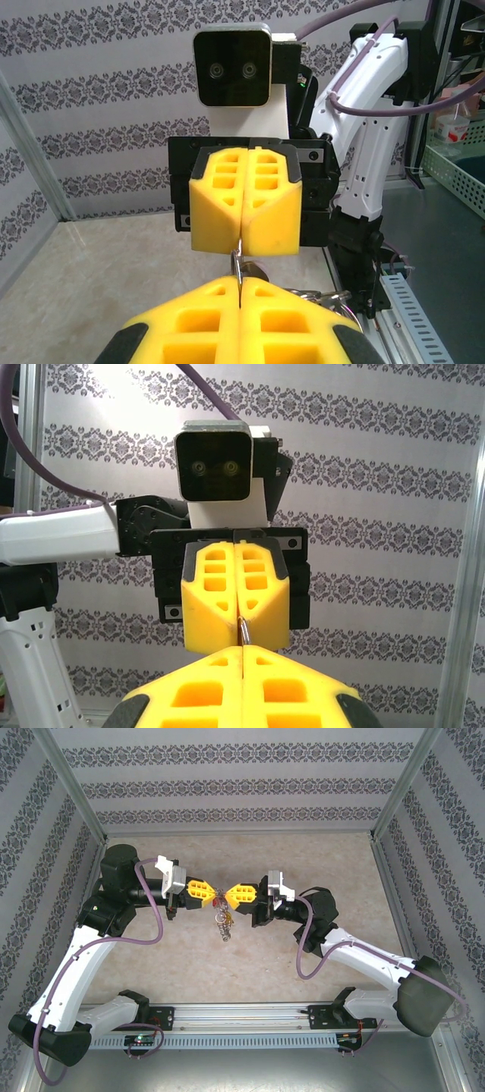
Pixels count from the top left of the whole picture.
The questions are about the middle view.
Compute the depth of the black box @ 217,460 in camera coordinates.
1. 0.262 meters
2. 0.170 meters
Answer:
2
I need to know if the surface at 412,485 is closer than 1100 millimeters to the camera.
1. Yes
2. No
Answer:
1
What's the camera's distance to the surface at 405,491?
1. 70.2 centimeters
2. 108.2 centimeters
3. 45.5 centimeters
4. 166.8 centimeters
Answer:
1
